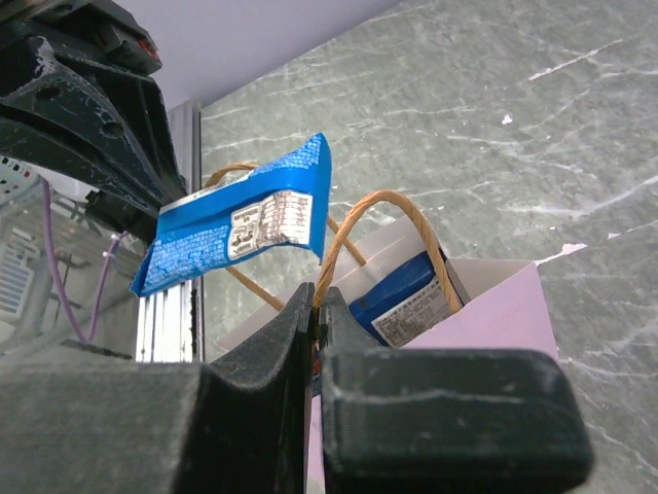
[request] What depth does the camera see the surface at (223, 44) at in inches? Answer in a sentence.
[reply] From the look of it, the surface at (223, 44) is 27.3 inches from the camera.
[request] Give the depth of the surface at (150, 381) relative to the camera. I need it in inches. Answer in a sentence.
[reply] The surface at (150, 381) lies at roughly 1.4 inches from the camera.
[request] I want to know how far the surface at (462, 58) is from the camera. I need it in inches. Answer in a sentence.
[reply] From where the picture was taken, the surface at (462, 58) is about 21.5 inches away.
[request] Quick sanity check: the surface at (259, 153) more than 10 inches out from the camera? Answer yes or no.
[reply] Yes.
